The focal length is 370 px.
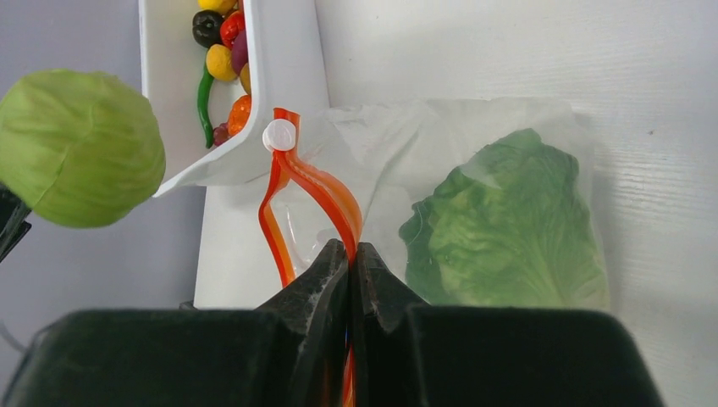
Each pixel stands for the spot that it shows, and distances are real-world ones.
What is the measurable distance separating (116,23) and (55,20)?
8.6 cm

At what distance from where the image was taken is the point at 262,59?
39.8 cm

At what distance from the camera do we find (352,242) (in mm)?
127

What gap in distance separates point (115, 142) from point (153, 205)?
574 millimetres

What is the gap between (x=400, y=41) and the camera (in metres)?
0.445

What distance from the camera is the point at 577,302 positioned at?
307mm

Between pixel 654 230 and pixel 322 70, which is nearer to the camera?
pixel 654 230

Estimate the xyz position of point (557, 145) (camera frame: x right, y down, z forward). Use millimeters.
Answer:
(182, -51, 328)

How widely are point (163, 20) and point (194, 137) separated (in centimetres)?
21.8

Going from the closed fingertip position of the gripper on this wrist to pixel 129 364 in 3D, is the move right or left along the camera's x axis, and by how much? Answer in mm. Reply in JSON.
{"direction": "left", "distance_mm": 17}

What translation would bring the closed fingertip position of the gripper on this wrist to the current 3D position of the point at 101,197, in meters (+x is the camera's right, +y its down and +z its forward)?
(-0.149, -0.021, 0.066)

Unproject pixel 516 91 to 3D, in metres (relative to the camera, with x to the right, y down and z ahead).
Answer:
(0.156, -0.107, 0.351)

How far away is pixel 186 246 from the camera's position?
77.6 centimetres

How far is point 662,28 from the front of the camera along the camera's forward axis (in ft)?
0.922

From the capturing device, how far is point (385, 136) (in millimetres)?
442

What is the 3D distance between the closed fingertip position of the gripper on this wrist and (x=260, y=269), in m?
0.500

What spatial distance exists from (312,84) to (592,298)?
0.390m

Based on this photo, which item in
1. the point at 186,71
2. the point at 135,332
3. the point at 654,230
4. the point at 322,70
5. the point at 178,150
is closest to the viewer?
the point at 135,332

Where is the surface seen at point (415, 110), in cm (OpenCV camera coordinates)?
(6.8, -10.5, 42.3)

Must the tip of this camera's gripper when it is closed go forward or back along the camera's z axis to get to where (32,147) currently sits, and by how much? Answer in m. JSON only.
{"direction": "forward", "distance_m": 0.038}

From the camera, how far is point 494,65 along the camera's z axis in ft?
1.203

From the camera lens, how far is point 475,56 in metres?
0.381

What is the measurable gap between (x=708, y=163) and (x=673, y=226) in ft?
0.165

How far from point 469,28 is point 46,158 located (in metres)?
0.380

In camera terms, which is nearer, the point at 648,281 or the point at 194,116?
the point at 648,281

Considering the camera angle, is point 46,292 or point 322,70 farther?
point 46,292

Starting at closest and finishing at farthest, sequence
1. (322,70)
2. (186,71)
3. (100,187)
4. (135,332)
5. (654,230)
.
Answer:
(135,332) < (100,187) < (654,230) < (322,70) < (186,71)
